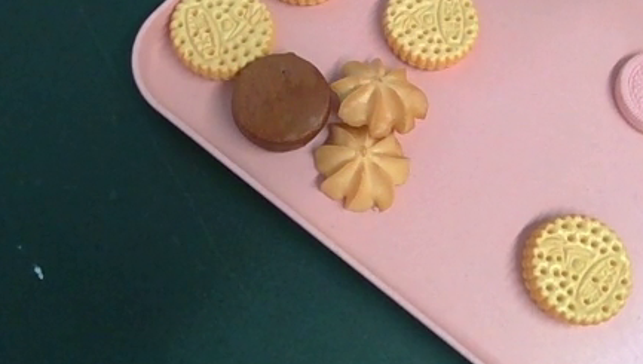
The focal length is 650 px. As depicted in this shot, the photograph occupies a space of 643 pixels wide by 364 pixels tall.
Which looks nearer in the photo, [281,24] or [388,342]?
[388,342]

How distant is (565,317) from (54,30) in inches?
10.53

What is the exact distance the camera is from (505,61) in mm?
314

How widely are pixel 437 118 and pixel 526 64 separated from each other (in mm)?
55

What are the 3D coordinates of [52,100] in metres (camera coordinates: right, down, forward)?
(-0.123, -0.038, 0.302)

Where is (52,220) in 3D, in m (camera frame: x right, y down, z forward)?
(-0.116, 0.016, 0.287)

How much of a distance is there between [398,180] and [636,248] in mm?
115

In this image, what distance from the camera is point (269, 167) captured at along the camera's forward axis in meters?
0.294

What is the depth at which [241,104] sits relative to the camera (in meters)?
0.285

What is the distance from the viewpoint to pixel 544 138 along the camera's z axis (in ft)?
0.997

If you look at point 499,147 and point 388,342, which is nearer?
point 388,342

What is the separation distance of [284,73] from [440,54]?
75mm

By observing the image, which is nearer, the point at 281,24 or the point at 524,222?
the point at 524,222

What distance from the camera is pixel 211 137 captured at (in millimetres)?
296

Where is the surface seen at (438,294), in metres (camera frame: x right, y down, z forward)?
(0.051, 0.049, 0.282)

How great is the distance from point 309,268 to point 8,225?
131 millimetres

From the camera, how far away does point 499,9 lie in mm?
321

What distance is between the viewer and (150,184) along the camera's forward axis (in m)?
0.293

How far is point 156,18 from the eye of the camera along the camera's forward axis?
0.301 m

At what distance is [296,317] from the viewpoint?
0.918 ft

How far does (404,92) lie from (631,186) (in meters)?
0.118
